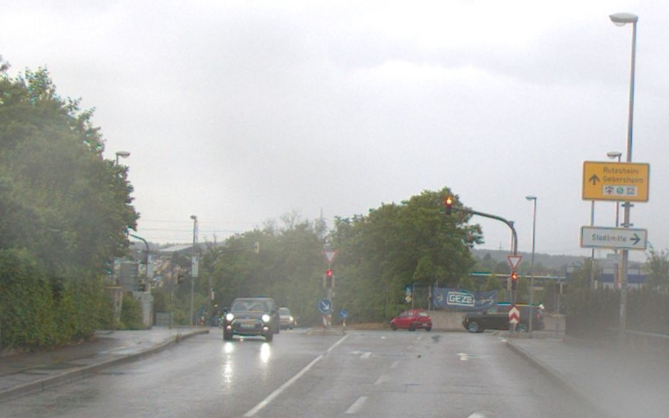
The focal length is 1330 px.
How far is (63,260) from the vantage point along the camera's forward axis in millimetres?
31234

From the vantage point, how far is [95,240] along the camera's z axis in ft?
115

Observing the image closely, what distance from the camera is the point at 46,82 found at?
179 ft

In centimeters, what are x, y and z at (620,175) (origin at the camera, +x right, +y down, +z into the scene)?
(682, -78, 3127)

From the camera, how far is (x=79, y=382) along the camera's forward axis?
22.7m

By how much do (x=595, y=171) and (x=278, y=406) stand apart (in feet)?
50.8

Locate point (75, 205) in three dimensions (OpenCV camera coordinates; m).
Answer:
(-5.86, -0.04, 31.20)

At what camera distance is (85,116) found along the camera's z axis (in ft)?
187

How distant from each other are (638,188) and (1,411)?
1837 cm

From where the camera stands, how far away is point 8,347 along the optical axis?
86.7 ft

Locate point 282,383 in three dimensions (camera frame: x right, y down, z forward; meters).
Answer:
(-0.86, 2.81, 22.41)

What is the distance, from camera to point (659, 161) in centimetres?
3097

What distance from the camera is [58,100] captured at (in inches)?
2126

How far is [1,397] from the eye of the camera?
1872 cm
